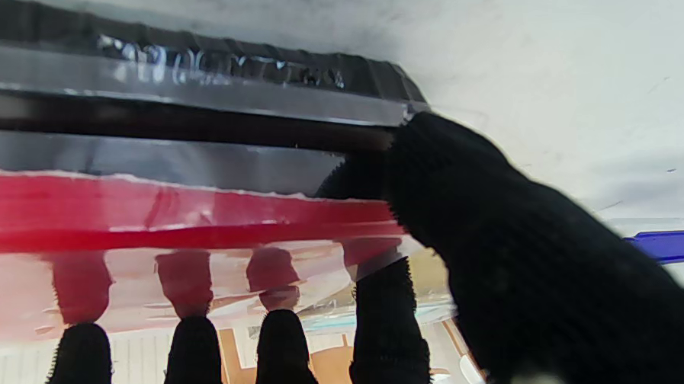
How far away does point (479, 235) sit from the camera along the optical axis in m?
0.068

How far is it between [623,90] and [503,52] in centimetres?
7.6

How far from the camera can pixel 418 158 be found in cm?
8.2

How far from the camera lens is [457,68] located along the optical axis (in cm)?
14.5

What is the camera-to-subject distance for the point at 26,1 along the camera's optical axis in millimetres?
85

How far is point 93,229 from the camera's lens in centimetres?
8.2

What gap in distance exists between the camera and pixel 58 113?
0.248 ft

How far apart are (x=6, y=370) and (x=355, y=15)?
43.3 centimetres

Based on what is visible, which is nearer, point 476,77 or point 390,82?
point 390,82

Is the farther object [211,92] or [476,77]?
[476,77]

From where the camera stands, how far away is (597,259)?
0.061 m

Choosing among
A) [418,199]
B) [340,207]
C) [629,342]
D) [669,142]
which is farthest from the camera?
[669,142]

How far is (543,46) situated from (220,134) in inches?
4.35

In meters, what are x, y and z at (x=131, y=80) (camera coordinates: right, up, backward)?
(-0.044, 0.023, -0.083)

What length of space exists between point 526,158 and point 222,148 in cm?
18.7

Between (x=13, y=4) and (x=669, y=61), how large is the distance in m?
0.210

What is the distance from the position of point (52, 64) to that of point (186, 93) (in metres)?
0.026

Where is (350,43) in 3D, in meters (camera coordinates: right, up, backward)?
(0.002, 0.042, -0.122)

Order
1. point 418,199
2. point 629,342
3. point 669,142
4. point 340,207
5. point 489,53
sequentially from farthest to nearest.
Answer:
point 669,142 > point 489,53 > point 340,207 > point 418,199 > point 629,342

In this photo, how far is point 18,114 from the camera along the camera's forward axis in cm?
7.2

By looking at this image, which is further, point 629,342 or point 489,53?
point 489,53

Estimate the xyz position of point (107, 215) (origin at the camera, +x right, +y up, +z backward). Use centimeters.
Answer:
(-4.9, -0.5, -8.2)

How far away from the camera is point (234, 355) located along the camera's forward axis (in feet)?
1.443
